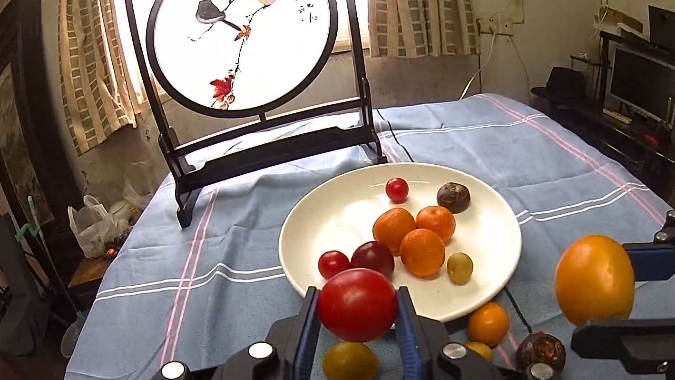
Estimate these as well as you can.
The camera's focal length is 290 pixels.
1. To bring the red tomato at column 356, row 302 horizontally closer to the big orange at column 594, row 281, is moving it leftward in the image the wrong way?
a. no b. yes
b
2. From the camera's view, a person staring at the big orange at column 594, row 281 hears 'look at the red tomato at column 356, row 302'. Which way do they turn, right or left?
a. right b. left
b
